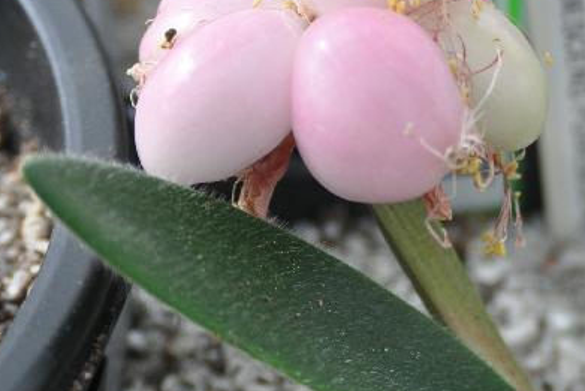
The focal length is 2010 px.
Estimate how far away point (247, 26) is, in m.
0.206
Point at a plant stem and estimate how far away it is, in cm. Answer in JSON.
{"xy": [449, 289], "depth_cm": 23.0}
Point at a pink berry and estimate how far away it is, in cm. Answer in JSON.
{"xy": [374, 105], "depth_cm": 20.1}
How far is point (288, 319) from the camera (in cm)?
20.8
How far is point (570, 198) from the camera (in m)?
0.300
